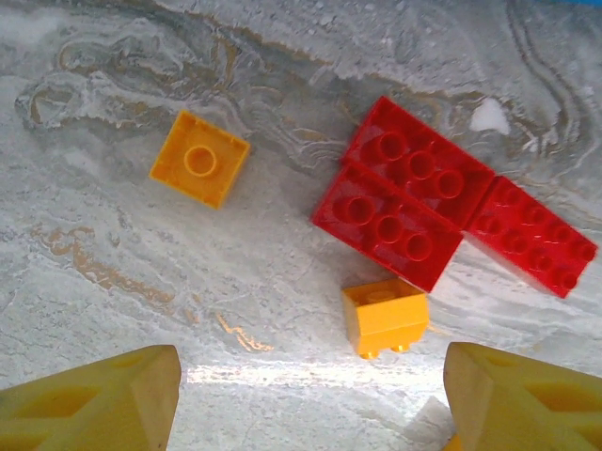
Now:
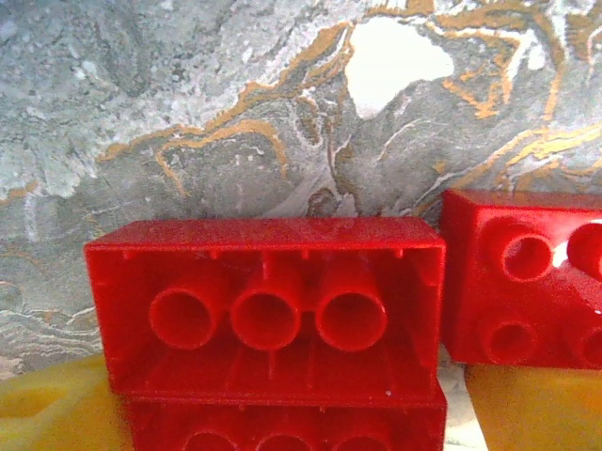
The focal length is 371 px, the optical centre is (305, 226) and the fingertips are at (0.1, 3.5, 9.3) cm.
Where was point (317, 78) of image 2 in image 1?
[464, 105]
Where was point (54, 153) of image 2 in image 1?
[350, 58]
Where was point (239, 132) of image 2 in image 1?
[427, 103]
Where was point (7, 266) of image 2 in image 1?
[287, 86]
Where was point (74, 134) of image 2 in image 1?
[364, 58]
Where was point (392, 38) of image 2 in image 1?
[495, 110]
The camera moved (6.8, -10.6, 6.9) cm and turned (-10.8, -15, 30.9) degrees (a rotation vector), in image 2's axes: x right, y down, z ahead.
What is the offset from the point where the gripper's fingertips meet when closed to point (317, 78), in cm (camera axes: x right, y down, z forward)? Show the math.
Match in image 1: (464, 105)
Lens distortion: small
Corrected for the turn = (464, 105) rotated by (10.8, 15, -30.9) degrees = (483, -115)
Parallax in y = -115 - 78 = -193 px
Pixels from centre = -115 - 226 = -341 px
Depth = (focal length × move down - pixels from centre × move ahead) / parallax = (371 × (-10.6) - (-341) × 6.9) / (-193) = (-3932.6 - (-2352.9)) / (-193) = -1579.7 / (-193) = 8.2 cm
Right of the camera = (x - centre x) × depth / focal length = (317 - 305) × 8.2 / 371 = 0.3 cm
Down from the camera = (y - centre y) × depth / focal length = (78 - 226) × 8.2 / 371 = -3.3 cm
Offset = (right, down, depth) - fingertips = (0.3, -3.3, 8.2) - (0.1, 3.5, 9.3) = (0.2, -6.8, -1.1) cm
Between the fingers? no
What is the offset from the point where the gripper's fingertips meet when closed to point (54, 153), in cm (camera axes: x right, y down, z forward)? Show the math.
Match in image 1: (350, 58)
Lens distortion: small
Corrected for the turn = (350, 58) rotated by (10.8, 15, -30.9) degrees = (329, -67)
Parallax in x = 329 - 54 = 275 px
Pixels from centre = 329 - 305 = 24 px
Depth = (focal length × move right - pixels from centre × move ahead) / parallax = (371 × 6.8 - 24 × 6.9) / 275 = (2522.8 - 165.6) / 275 = 2357.2 / 275 = 8.6 cm
Right of the camera = (x - centre x) × depth / focal length = (54 - 305) × 8.6 / 371 = -5.8 cm
Down from the camera = (y - centre y) × depth / focal length = (153 - 226) × 8.6 / 371 = -1.7 cm
Offset = (right, down, depth) - fingertips = (-5.8, -1.7, 8.6) - (0.1, 3.5, 9.3) = (-5.9, -5.2, -0.7) cm
Between the fingers? no
